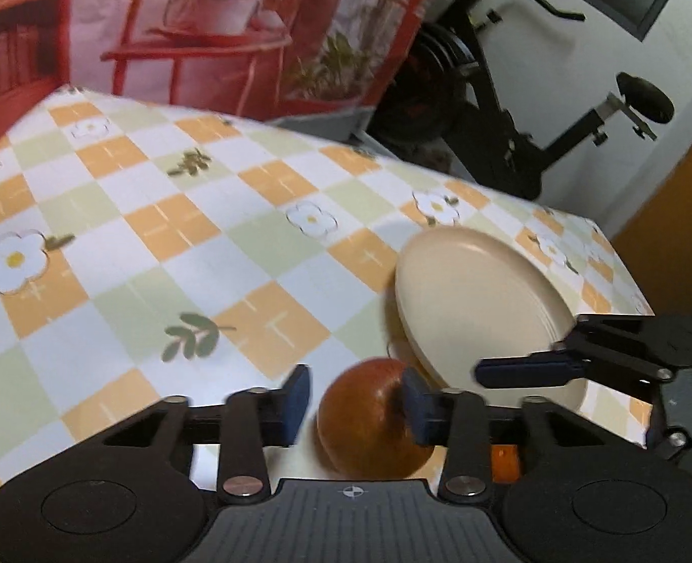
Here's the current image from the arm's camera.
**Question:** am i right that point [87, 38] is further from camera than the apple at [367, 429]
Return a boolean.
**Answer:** true

